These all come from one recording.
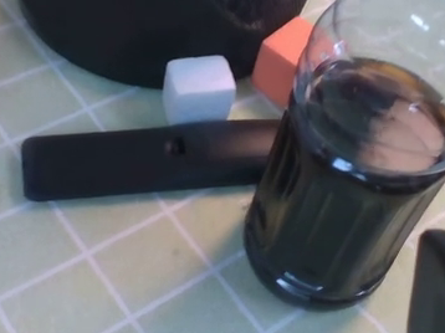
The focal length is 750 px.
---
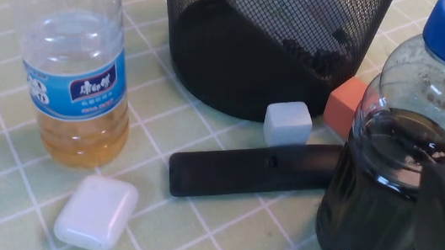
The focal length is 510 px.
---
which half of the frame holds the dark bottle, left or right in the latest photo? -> Right.
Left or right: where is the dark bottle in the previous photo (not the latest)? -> Right.
